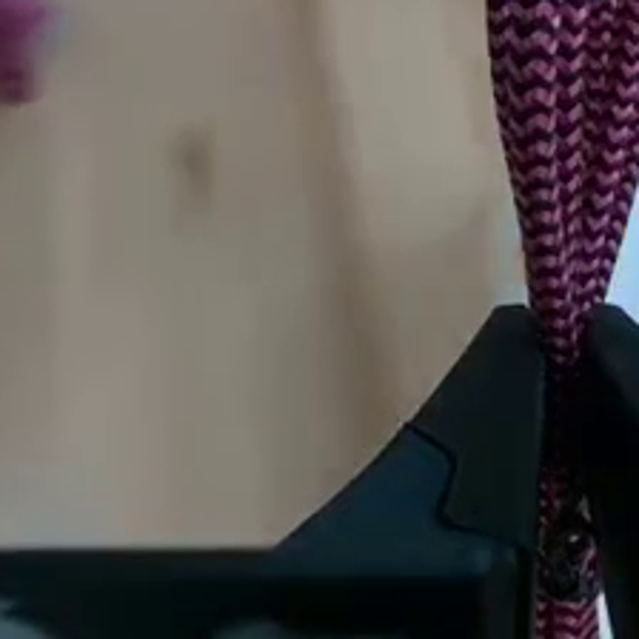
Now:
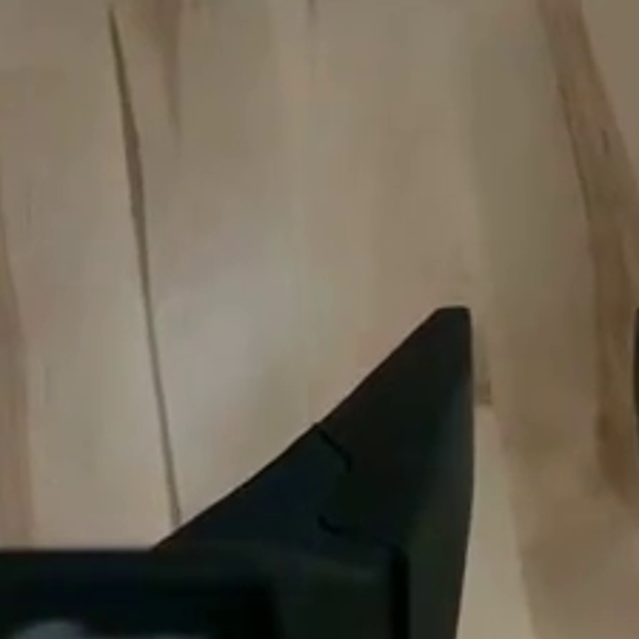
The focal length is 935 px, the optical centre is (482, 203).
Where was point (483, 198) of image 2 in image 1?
[266, 470]
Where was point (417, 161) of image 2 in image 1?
[202, 433]
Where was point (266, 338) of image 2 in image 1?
hidden
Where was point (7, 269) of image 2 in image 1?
out of view
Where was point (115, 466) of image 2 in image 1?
out of view
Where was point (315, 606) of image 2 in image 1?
on the gripper
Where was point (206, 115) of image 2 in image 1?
out of view
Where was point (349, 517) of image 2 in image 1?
on the gripper
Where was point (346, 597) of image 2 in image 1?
on the gripper
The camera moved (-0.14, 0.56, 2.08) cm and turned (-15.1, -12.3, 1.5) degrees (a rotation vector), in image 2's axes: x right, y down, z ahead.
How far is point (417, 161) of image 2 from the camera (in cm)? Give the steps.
In image 1: (202, 433)
Lens distortion: small
Corrected for the turn = (202, 433) rotated by (15.1, 12.3, -1.5) degrees = (419, 182)
Shift in y = 182 - 161 = 21 px
Pixels from centre = 182 - 203 = -21 px
Depth = (focal length * move down - pixels from centre * move ahead) / shift = (935 * 0.56 - (-21) * 2.08) / 21 = (523.6 - (-43.68)) / 21 = 567.28 / 21 = 27.0 cm
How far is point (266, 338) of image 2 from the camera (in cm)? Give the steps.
In image 1: hidden, so can't triangulate
Depth ~ 25.0 cm
